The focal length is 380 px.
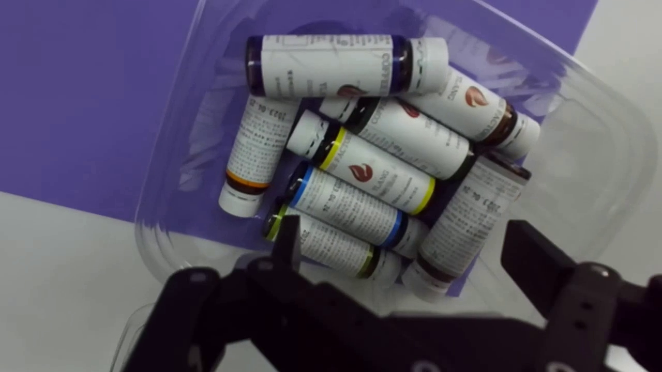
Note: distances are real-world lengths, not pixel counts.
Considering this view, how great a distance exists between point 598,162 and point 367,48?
0.152 m

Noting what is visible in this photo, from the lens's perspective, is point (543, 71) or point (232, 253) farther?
point (232, 253)

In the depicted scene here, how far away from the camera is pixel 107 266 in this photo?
0.228 metres

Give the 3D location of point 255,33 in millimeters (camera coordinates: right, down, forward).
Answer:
(-37, -74, 181)

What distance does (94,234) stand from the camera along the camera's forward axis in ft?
0.722

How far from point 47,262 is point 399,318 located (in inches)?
9.03

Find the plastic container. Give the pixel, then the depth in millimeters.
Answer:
(584, 155), 206 millimeters

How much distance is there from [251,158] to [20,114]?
0.405ft

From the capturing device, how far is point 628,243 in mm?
228

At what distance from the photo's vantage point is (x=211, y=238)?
0.222m

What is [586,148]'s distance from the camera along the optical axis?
20.5cm

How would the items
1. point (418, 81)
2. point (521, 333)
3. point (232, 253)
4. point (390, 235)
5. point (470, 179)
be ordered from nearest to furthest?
point (521, 333) < point (418, 81) < point (470, 179) < point (390, 235) < point (232, 253)

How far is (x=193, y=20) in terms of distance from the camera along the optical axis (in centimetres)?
17.9

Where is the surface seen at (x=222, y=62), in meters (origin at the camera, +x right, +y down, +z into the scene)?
(-0.054, -0.061, 0.186)

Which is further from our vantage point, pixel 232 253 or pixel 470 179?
pixel 232 253

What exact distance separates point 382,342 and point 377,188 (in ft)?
0.373

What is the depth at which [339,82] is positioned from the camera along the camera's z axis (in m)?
0.146

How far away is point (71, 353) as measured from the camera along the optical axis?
0.830 ft
